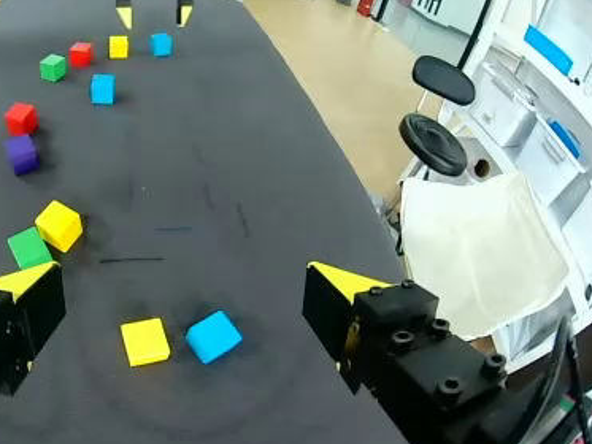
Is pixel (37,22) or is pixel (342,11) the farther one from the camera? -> pixel (342,11)
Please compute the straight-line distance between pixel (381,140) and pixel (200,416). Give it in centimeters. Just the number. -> 205.1
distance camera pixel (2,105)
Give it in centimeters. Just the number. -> 30.2
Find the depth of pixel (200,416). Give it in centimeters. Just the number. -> 22.6
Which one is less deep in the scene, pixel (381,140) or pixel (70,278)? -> pixel (70,278)
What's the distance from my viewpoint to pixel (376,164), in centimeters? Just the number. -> 189.1
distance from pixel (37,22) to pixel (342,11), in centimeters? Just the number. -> 419.2
